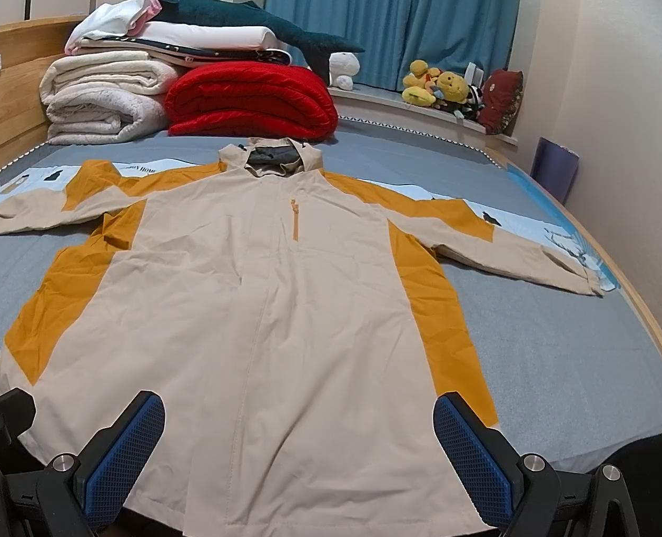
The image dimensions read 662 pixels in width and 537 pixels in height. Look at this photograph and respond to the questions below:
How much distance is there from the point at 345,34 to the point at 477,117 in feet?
3.31

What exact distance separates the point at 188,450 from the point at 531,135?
182.0 centimetres

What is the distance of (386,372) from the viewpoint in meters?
0.34

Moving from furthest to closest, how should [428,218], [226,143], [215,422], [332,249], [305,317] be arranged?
[226,143], [428,218], [332,249], [305,317], [215,422]

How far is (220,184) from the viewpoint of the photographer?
636 millimetres

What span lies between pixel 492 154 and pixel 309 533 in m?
1.63

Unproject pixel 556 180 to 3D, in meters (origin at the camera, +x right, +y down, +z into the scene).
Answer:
(1.065, -0.435, 1.218)

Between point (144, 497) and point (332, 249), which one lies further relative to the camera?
point (332, 249)

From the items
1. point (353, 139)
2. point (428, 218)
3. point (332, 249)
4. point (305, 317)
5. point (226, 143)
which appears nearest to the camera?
point (305, 317)

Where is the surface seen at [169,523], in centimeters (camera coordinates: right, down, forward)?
(-12.9, 21.1, 18.2)

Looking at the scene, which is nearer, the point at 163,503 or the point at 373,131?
the point at 163,503

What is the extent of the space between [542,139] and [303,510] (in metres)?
1.66

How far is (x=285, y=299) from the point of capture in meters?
0.40

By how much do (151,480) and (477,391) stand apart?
1.159 ft

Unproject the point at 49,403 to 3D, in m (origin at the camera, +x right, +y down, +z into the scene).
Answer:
(-0.287, 0.133, 0.218)

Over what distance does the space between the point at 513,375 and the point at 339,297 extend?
0.873 ft

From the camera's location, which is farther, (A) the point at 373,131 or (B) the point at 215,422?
(A) the point at 373,131

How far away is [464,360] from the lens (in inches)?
14.42

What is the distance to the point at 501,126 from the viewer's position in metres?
1.37

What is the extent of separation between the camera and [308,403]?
0.30 meters

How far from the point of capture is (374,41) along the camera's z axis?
1740 mm

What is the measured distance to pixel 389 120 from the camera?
1442 mm

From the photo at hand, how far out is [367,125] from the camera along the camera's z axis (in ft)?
4.60
